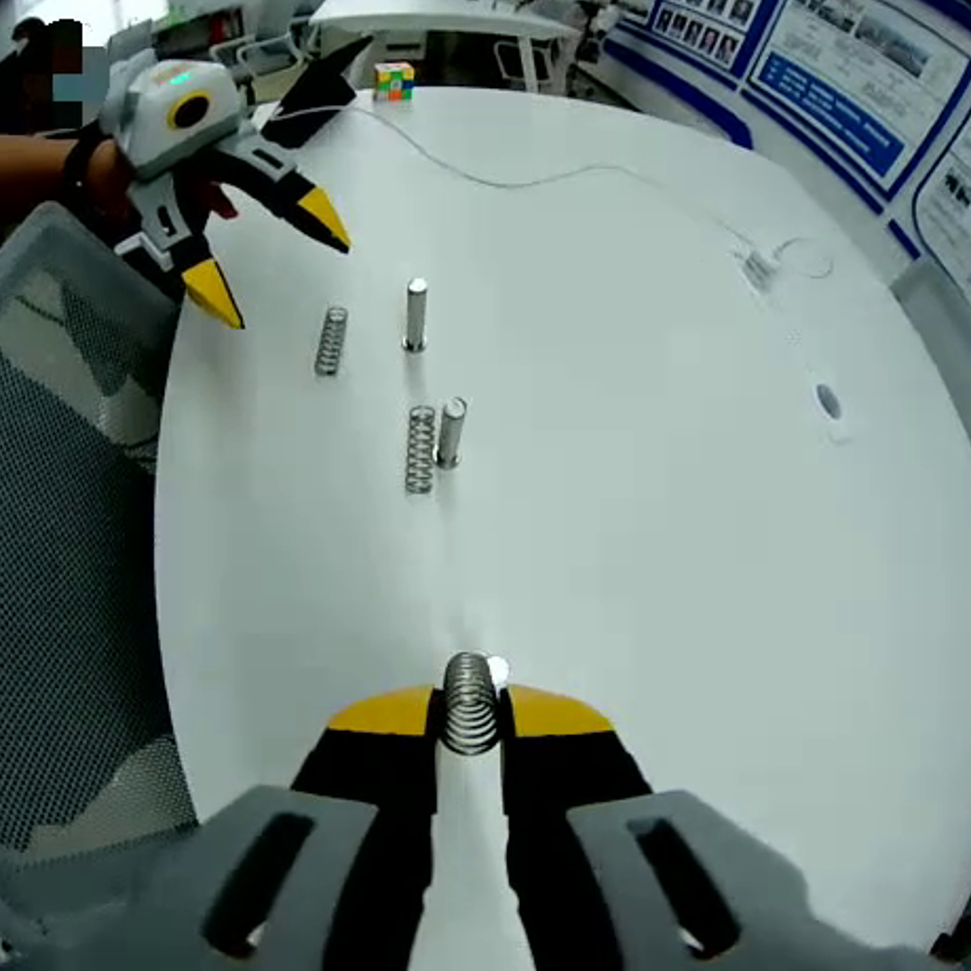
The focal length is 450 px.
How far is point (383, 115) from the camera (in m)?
0.463
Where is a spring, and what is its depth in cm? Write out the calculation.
Pixel: (419, 465)
Edges: (420, 406), (420, 492)
Apparent size = 492 - 406 = 86 px
Actual size ≈ 5.4 cm
Distance from the camera = focal length · actual size / apparent size = 450 · 5.4 / 86 = 28.3 cm
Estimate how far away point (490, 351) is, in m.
0.303
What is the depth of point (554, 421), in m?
0.287
